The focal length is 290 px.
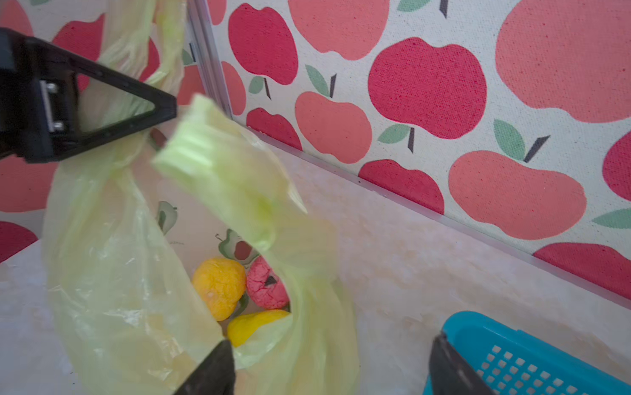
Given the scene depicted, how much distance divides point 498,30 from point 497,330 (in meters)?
0.327

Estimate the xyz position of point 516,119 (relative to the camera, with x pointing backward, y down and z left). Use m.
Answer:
(-0.381, -0.101, -0.278)

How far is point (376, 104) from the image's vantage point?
0.497m

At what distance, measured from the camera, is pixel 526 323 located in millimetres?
374

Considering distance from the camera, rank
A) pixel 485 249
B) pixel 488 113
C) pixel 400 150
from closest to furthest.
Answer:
pixel 488 113 → pixel 485 249 → pixel 400 150

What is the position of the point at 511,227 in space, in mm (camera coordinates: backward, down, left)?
(-464, 46, -329)

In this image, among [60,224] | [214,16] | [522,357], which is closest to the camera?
[60,224]

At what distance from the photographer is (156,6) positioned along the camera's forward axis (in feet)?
0.619

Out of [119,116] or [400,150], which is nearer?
[119,116]

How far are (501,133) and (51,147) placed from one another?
484 millimetres

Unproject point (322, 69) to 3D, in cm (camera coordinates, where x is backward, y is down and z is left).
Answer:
(-52.6, -22.2, -1.4)

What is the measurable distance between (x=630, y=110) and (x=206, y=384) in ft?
1.546

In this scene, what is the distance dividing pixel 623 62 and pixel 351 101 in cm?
35.8

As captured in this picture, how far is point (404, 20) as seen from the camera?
399mm

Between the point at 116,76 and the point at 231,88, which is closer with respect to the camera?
the point at 116,76

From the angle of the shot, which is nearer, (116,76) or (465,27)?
(116,76)

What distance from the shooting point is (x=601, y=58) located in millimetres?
300

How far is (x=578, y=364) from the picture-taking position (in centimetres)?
24.4

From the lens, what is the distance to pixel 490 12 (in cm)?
33.8

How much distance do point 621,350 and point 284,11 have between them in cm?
68.0

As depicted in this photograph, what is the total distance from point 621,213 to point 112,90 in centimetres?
57.6

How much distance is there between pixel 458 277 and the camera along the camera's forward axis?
0.424m

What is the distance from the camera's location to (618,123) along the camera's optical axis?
318 mm
